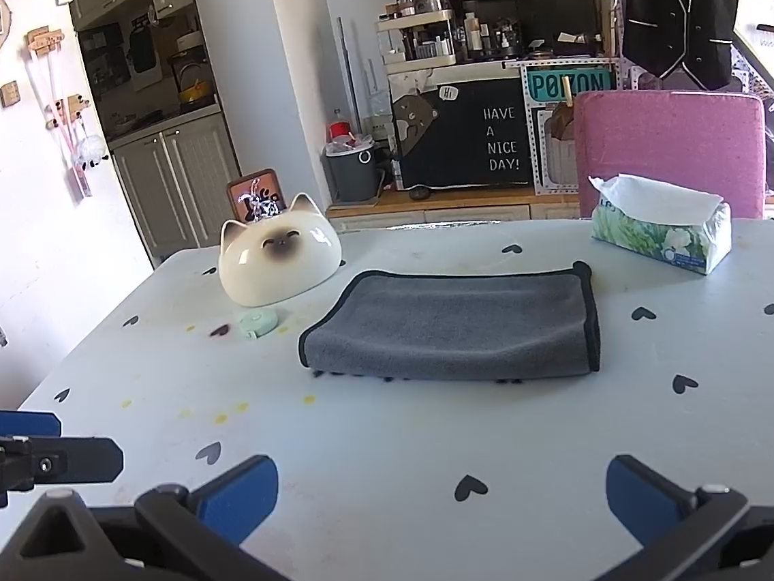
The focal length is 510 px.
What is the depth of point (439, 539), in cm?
33.2
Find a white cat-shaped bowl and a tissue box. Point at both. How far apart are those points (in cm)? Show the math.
White cat-shaped bowl: at (274, 258), depth ≈ 61.7 cm
Tissue box: at (664, 221), depth ≈ 53.6 cm
Offset across the image ≈ 47.1 cm
Depth offset = 61.7 - 53.6 = 8.1 cm
Straight-line distance = sqrt(offset across the image^2 + depth offset^2) = sqrt(47.1^2 + 8.1^2) = 47.8 cm
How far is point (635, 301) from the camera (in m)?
0.525
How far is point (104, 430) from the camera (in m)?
0.478
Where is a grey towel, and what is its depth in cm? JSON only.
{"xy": [392, 326], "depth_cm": 53.8}
